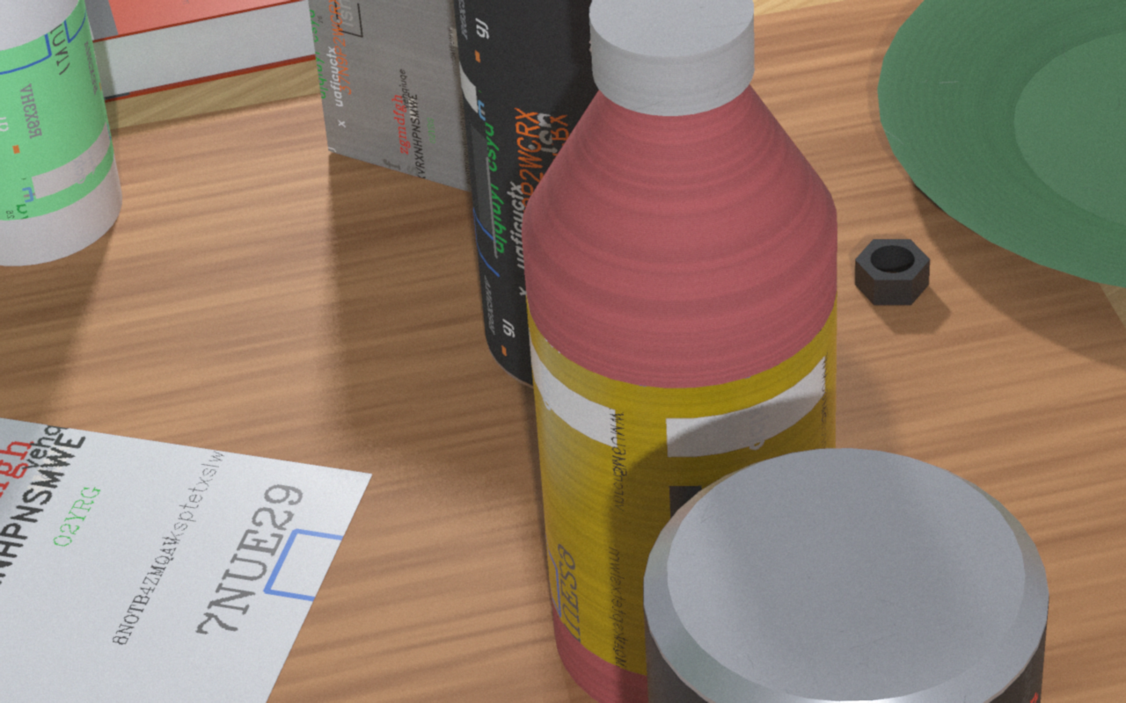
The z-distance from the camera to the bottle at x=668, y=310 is 52.4 centimeters.
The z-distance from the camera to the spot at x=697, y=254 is 52.1 centimeters.
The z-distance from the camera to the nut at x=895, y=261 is 70.6 centimeters.
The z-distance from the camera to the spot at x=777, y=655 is 44.6 centimeters.
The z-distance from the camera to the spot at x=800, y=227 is 53.1 centimeters.
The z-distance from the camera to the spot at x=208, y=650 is 62.2 centimeters.
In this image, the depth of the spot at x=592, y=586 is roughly 58.1 centimeters.
